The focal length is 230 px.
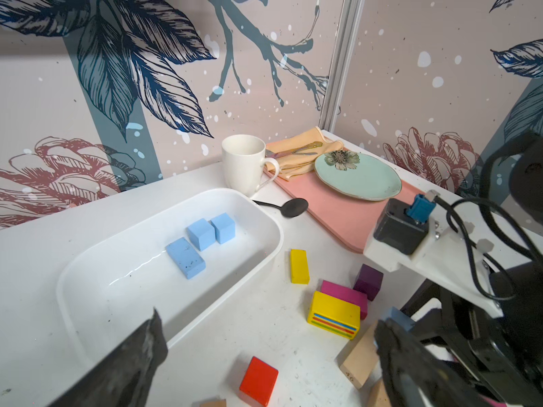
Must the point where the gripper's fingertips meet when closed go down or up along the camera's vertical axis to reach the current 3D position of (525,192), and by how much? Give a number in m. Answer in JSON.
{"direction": "up", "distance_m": 0.054}

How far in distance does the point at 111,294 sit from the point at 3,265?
0.560 ft

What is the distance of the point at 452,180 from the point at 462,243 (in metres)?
0.556

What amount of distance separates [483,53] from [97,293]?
0.797 metres

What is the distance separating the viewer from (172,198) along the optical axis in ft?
1.471

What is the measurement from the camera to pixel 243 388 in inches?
8.51

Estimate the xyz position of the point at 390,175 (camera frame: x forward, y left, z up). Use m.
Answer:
(0.548, -0.281, 0.062)

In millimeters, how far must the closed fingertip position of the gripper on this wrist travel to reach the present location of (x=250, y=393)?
166

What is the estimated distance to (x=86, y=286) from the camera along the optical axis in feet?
0.873

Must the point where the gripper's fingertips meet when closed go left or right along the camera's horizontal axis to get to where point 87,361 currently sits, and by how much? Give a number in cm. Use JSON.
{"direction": "left", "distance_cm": 15.1}

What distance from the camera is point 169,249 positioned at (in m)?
0.339

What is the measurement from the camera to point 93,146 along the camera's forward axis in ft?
1.347

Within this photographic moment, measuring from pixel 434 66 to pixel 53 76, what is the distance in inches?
29.97

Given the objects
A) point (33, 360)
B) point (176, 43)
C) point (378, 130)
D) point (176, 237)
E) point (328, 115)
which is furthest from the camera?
point (328, 115)

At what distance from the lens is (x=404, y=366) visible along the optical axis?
7.9 cm

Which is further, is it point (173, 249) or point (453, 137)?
point (453, 137)

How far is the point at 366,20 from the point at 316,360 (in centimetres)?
75.5

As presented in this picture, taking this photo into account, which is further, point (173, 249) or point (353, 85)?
point (353, 85)

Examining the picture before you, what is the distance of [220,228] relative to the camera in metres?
0.359

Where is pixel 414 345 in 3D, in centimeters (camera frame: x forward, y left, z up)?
(7.7, -4.7, -4.4)

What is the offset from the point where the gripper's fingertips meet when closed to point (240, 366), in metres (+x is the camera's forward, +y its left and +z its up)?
(0.158, 0.032, -0.119)

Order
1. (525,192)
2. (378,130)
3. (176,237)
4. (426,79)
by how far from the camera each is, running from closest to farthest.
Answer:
(525,192) < (176,237) < (426,79) < (378,130)

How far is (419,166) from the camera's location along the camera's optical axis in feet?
2.139

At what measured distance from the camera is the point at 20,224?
36.9cm

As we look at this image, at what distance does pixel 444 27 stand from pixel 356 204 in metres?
0.425

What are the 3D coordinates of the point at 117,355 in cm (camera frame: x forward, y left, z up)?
(7.2, 4.9, -4.5)

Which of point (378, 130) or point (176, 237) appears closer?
point (176, 237)
